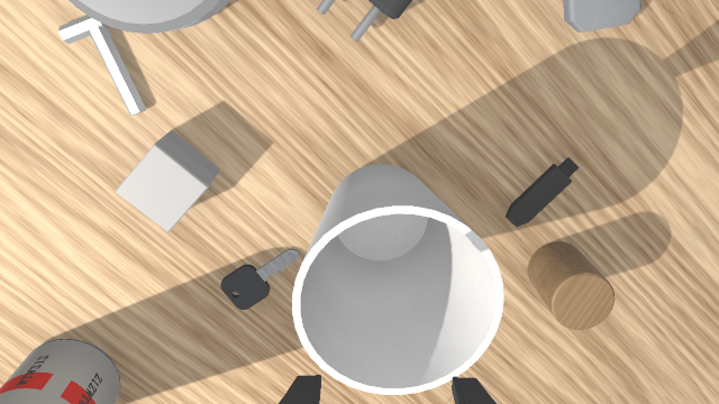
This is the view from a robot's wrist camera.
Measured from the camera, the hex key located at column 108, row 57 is 27.6 cm away.
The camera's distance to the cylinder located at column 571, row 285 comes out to 28.5 cm.
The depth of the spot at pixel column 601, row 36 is 28.8 cm.
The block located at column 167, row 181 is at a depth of 27.2 cm.
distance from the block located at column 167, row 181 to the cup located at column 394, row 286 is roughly 11.8 cm
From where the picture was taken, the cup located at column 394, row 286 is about 29.5 cm away.
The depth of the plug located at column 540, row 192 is 30.7 cm.
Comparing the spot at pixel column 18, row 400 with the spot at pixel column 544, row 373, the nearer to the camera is the spot at pixel column 18, row 400.
